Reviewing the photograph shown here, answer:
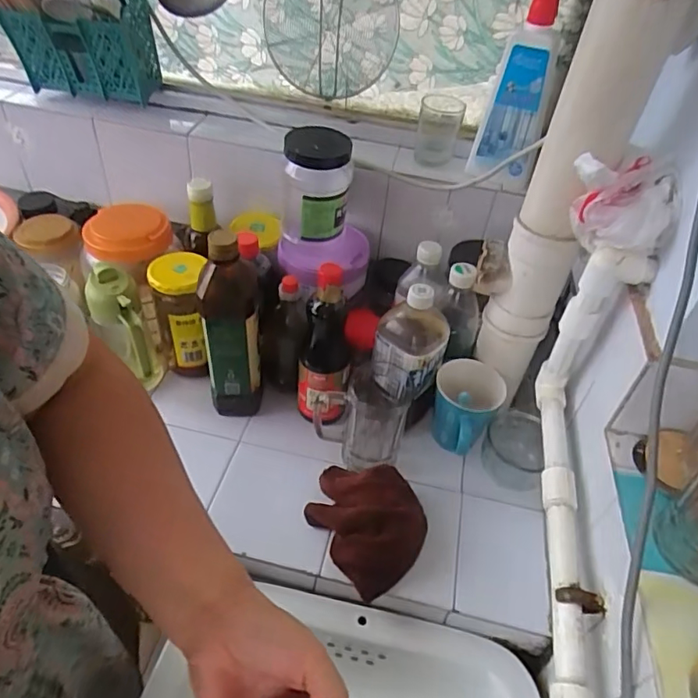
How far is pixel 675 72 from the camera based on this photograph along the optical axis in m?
0.55

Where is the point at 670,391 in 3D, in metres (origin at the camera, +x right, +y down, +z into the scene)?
(0.299, 0.040, 0.511)

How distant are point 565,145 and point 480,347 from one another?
26.7cm

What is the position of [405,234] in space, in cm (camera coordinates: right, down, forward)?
(8.2, -16.5, 78.0)

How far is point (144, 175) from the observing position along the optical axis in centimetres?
82.4

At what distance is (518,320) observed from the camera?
2.161 ft

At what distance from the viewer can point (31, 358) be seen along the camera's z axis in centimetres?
31.7

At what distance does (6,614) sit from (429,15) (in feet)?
2.42

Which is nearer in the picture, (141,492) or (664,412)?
(141,492)

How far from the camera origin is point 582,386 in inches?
25.25

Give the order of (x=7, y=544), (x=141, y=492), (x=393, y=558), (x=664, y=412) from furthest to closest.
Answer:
(x=393, y=558) > (x=664, y=412) > (x=141, y=492) > (x=7, y=544)

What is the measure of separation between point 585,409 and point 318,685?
1.468 feet

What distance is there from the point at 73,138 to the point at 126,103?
0.338 feet

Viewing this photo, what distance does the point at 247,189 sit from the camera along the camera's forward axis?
0.79 meters

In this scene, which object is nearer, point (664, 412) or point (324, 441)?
point (664, 412)

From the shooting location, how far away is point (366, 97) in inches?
30.32

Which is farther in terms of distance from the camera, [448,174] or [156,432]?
[448,174]

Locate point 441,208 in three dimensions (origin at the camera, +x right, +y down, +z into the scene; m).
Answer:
(0.127, -0.192, 0.742)

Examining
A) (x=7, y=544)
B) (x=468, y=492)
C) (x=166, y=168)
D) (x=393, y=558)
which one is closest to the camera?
(x=7, y=544)

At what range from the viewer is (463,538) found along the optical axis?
684 millimetres

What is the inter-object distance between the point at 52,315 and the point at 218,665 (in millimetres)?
244

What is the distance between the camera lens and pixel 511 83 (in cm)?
64.3

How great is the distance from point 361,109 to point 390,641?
2.284ft
